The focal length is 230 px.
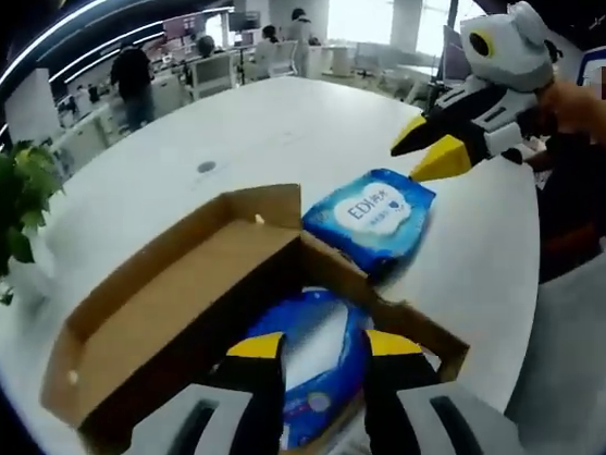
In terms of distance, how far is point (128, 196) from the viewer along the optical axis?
37.8 centimetres

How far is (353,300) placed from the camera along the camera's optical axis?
171 mm

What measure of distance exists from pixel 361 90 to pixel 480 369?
36.50 inches

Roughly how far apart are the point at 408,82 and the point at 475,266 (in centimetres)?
240.3

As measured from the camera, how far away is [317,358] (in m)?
0.140

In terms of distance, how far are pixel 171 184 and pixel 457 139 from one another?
447mm

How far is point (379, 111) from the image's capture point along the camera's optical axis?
599mm

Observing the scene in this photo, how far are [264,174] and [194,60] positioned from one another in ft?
7.454

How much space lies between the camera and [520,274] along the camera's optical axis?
219 millimetres

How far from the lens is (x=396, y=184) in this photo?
0.303 m

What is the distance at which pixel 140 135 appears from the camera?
61.8cm

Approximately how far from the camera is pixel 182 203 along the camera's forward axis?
348 mm

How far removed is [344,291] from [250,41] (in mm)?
3947

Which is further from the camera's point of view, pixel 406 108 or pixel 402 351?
pixel 406 108

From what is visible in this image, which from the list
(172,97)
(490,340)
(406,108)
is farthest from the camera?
(172,97)

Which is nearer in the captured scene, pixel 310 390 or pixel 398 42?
pixel 310 390

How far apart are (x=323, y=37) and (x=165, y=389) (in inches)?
212.45

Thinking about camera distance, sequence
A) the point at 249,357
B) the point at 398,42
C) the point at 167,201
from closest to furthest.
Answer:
1. the point at 249,357
2. the point at 167,201
3. the point at 398,42

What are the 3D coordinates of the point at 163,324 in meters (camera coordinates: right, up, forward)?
(-0.106, -0.071, 0.138)

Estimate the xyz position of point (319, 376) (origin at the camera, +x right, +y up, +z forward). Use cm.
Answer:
(0.9, -9.9, 13.1)

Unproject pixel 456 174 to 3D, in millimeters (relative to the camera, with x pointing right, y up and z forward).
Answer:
(114, 41, 141)

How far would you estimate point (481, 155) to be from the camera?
0.124m
